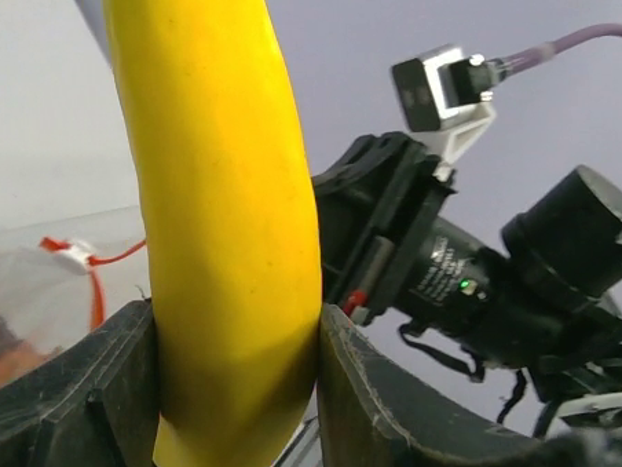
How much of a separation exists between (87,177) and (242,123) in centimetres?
61.0

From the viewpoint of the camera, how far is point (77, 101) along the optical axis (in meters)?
0.727

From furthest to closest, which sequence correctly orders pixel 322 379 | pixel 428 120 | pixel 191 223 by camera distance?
pixel 428 120
pixel 191 223
pixel 322 379

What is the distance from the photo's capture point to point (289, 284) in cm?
12.2

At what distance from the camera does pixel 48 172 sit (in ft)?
2.006

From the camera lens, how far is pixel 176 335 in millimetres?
113

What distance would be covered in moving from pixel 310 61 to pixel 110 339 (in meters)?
0.730

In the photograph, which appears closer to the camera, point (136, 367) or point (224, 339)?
point (136, 367)

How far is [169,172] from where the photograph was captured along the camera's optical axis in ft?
0.368

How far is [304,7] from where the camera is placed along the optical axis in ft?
2.584

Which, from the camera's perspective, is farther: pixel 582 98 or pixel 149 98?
pixel 582 98

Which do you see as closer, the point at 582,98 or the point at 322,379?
the point at 322,379

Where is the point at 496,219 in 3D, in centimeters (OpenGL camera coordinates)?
(23.4, 1.7, -78.9)

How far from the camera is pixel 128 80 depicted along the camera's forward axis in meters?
0.112

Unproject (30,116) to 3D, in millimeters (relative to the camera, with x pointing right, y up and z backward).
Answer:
(-310, 129, -634)

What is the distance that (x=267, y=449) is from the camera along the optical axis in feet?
0.433

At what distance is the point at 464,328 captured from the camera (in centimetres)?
32.6

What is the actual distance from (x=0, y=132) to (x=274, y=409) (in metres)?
0.565

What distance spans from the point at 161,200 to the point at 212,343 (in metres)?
0.030

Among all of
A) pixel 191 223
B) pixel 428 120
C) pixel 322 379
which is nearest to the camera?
pixel 322 379

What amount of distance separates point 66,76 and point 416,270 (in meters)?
0.603

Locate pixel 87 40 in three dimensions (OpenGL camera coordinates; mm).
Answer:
(-317, 272, -819)
